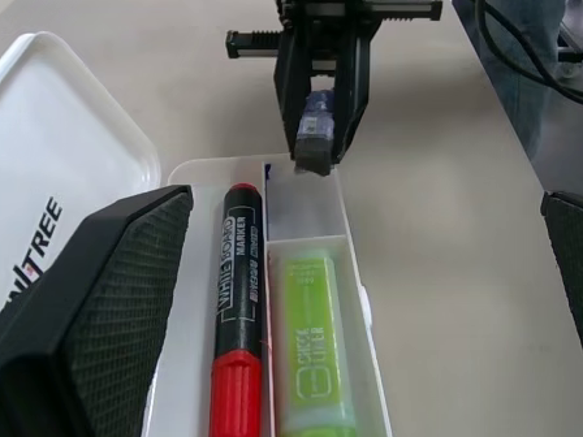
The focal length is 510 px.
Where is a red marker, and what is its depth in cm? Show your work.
Pixel: (238, 342)
Edges: (216, 323), (261, 324)
Size in pixels = √((261 − 216)² + (324 − 323)²) = 45 px
Physical size ≈ 1.8 cm
Depth = focal length × physical size ÷ size in pixels = 510 × 1.8 ÷ 45 = 20.4 cm
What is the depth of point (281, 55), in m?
0.25
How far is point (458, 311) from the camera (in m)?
0.23
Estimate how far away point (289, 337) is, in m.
0.20
